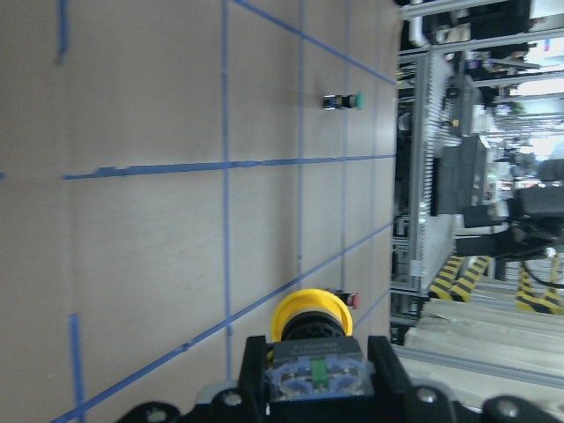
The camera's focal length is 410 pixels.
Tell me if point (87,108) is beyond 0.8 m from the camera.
no

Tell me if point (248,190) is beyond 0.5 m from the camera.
yes

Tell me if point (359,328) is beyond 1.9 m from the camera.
no

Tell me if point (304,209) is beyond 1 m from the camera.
no

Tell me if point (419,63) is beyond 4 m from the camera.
no

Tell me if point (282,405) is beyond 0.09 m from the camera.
yes

